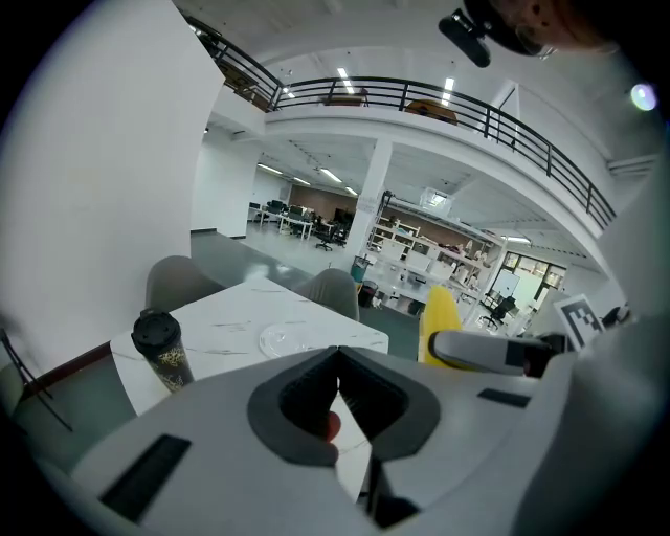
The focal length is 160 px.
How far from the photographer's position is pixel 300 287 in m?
1.060

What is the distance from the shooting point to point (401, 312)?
2.566 m

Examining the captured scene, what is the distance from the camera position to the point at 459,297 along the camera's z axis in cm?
243.8

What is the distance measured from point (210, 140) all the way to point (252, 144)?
4.268ft

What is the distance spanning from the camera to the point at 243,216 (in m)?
4.294

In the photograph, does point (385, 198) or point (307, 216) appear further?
point (307, 216)

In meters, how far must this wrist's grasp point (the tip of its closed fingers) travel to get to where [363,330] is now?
0.570

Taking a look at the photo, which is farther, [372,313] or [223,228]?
[223,228]

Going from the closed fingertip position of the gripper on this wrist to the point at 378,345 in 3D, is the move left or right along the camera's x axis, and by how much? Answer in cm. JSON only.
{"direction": "right", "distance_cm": 15.8}

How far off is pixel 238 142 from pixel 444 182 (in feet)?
16.975

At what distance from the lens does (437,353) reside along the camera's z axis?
0.347 feet

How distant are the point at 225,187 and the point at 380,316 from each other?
186.18 inches

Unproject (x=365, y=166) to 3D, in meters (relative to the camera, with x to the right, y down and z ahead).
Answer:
(0.823, -2.732, 3.788)

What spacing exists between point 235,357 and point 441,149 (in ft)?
9.154

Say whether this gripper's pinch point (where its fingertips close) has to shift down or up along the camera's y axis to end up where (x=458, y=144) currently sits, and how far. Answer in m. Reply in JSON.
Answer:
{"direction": "up", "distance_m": 1.719}

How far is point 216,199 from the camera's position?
131.52 inches

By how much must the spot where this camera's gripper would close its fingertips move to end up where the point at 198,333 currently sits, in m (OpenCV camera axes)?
(-0.419, 0.142, 0.260)

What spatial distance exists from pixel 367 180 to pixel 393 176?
2.256 m

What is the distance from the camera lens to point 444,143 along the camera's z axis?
1.550 metres

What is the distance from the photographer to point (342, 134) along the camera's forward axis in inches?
79.17

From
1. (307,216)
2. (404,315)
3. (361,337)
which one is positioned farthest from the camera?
(307,216)

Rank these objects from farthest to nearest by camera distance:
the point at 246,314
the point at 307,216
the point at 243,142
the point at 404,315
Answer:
the point at 307,216 → the point at 243,142 → the point at 404,315 → the point at 246,314

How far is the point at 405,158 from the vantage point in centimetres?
257.0

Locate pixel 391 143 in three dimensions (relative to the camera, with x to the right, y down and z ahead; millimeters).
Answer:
(782, -1751, 1818)

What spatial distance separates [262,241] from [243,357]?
4.648m

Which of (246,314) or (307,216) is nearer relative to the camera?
(246,314)

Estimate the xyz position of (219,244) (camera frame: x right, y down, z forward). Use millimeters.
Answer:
(-2575, -539, 3052)
